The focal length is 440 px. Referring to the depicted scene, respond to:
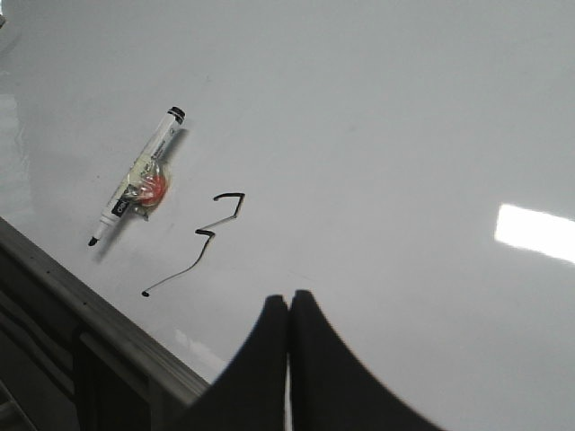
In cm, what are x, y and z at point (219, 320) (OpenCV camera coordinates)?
(-5.0, 8.0, 31.0)

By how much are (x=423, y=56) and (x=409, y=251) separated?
0.528ft

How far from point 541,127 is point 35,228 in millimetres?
445

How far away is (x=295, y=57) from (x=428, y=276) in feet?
0.772

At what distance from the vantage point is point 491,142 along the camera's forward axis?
288 mm

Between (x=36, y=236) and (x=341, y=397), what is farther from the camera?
(x=36, y=236)

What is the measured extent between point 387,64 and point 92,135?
1.037 feet

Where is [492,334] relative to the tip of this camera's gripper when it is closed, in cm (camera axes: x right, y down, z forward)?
(10.8, 3.8, 12.3)

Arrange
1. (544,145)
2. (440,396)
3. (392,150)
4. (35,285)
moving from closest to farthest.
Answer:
1. (440,396)
2. (544,145)
3. (392,150)
4. (35,285)

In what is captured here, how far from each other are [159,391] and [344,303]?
13.8 centimetres

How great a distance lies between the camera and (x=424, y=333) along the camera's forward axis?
0.254 meters

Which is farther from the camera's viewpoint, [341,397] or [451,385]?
[451,385]

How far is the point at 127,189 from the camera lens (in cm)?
37.5

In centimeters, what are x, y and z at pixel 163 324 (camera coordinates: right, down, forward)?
(-9.4, 8.7, 32.5)

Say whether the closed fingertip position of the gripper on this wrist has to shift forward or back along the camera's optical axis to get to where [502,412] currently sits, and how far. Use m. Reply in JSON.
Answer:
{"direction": "forward", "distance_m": 0.106}

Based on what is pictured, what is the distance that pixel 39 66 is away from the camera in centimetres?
59.0

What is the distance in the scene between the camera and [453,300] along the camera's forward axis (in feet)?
0.837

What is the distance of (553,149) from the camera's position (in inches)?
10.64

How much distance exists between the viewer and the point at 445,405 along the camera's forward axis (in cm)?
23.5

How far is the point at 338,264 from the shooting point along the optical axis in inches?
11.53

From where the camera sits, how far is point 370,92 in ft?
1.139

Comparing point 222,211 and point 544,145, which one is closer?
point 544,145

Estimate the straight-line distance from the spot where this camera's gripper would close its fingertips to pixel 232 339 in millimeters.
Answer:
196

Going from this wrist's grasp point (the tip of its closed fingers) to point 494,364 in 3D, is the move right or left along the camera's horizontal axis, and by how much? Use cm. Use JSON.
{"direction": "right", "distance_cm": 10.6}

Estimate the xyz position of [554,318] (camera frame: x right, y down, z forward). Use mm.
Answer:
(137, 59, 231)

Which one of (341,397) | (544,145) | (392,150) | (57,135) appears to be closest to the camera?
(341,397)

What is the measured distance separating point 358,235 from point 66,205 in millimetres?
302
